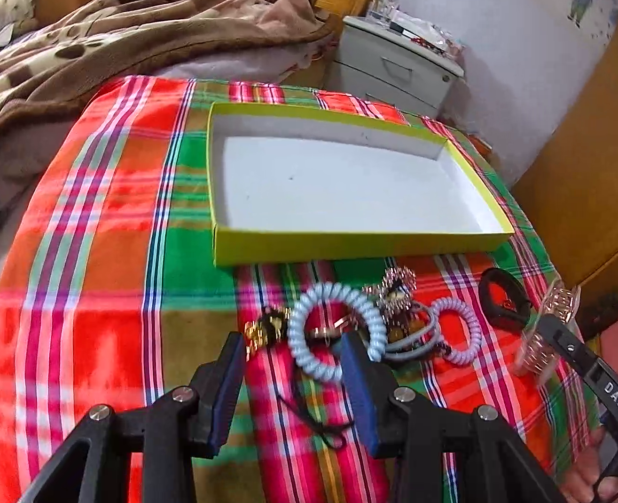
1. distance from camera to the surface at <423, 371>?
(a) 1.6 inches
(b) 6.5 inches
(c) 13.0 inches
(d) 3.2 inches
b
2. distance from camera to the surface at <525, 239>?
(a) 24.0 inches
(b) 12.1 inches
b
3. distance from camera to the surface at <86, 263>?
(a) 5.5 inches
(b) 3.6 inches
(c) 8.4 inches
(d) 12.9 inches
a
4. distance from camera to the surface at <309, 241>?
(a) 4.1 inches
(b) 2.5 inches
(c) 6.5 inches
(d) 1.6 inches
c
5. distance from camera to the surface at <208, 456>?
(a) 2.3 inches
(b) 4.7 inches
a
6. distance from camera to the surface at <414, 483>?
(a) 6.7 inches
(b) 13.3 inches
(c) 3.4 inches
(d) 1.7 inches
d
